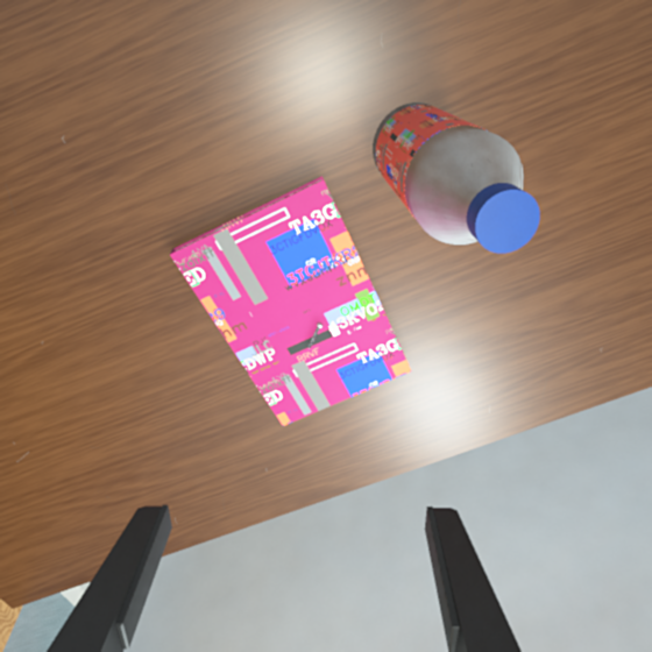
How far does the bolt at (313, 338) lie from the point of view of this shot in inches? The camera is 18.1 in from the bolt at (313, 338).
If you stretched a string from the spot at pixel (184, 123) straight to the bottle at (455, 178), how long would it be in inches? It comes to 8.6 in.
What distance is the book at (285, 297) from the camera at in inches? About 17.5 in.
quick q: the spot at pixel (165, 413) under 9 in from the cam? Return a boolean. False
What's the depth to the spot at pixel (184, 123) in inches? The camera is 15.1 in from the spot at pixel (184, 123).
How far is it from the bolt at (313, 338) over to the spot at pixel (232, 93) in inches? Roughly 7.9 in.
